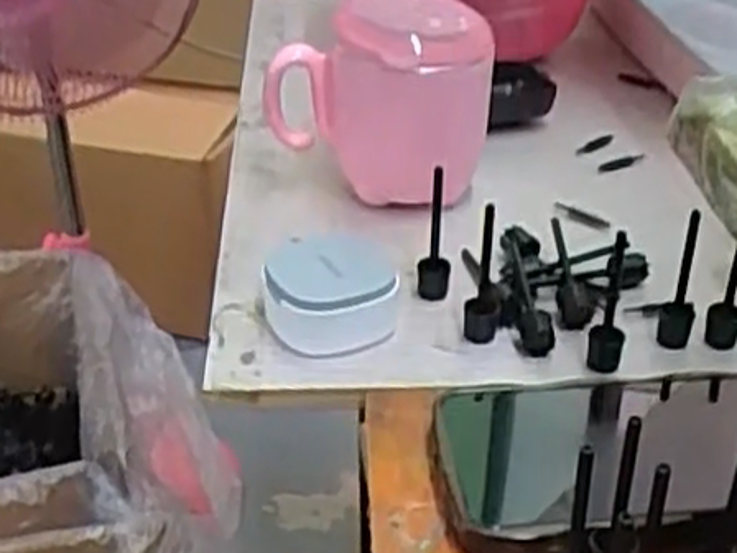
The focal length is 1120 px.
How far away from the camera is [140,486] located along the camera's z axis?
81.2 cm

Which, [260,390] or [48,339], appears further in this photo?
[48,339]

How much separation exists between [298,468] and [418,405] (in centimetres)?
97.7

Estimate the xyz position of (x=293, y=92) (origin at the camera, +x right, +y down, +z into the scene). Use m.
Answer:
(-0.038, -0.093, 0.567)

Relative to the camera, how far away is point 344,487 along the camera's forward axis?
1.387 m

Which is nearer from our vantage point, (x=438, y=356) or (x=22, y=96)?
(x=438, y=356)

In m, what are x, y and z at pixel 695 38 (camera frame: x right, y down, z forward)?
(0.138, -0.100, 0.466)

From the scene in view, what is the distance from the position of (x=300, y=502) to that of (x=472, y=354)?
96.8 cm

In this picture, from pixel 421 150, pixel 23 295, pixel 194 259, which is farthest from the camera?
pixel 194 259

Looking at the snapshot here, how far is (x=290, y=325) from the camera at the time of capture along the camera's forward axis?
46.6 centimetres

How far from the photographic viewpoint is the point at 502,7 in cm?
67.2

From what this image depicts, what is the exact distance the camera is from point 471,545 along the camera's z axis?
36.9 cm

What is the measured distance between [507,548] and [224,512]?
62.3cm

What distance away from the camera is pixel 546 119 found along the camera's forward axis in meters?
0.660

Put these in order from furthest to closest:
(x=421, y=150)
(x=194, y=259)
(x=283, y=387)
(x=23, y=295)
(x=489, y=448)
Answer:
(x=194, y=259) → (x=23, y=295) → (x=421, y=150) → (x=489, y=448) → (x=283, y=387)

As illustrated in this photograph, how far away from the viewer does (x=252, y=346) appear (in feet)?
1.552

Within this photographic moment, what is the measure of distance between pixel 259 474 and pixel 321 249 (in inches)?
36.99

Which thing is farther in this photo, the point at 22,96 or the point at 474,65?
the point at 22,96

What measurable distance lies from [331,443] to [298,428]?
0.045 meters

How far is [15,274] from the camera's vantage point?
1032 millimetres

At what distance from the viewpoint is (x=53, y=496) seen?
790mm

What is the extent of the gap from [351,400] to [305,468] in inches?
37.42

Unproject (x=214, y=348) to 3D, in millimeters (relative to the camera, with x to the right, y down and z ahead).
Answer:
(-65, 30, 477)
